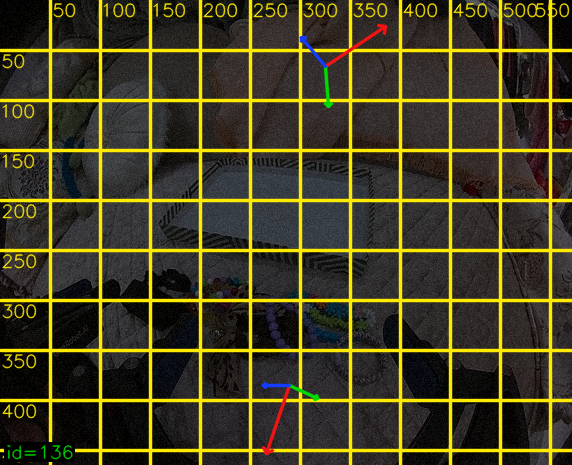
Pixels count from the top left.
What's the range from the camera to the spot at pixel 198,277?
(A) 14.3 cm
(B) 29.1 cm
B
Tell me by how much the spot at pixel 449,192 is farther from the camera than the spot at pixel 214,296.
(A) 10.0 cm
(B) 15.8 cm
B
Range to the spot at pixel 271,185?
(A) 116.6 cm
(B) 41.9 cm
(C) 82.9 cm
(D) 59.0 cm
B
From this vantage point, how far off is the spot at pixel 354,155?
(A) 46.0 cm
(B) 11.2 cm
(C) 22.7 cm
A
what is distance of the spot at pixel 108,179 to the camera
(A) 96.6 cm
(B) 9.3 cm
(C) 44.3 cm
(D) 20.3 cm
C
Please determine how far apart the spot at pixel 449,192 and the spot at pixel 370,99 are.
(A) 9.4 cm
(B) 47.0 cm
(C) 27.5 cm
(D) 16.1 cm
C
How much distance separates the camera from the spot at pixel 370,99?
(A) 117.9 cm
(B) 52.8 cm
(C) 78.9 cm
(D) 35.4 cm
D
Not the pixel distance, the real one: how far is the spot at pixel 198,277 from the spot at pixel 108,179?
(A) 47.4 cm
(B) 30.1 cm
A
